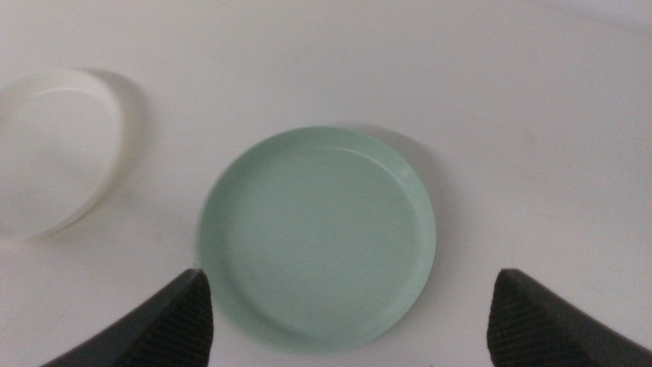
- measured fingertip distance to the green bowl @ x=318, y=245: 10.0 inches
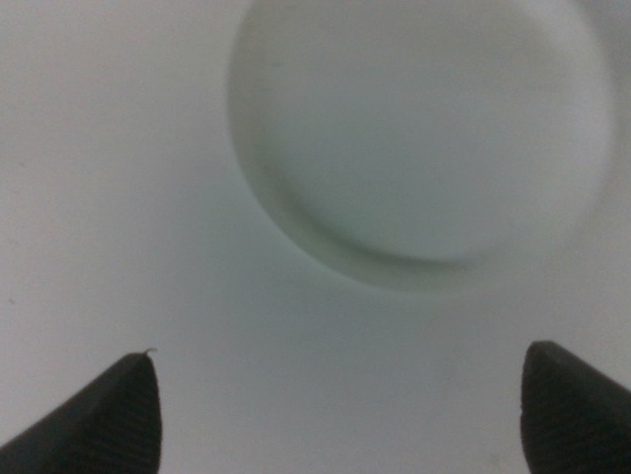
- measured fingertip distance to the white bowl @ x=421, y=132: 8.2 inches
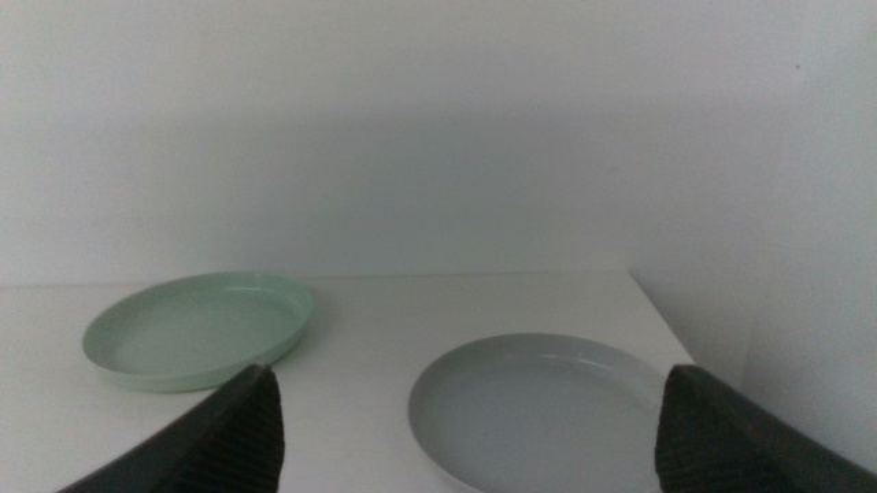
- measured fingertip distance to the grey bowl @ x=540, y=408: 13.3 inches
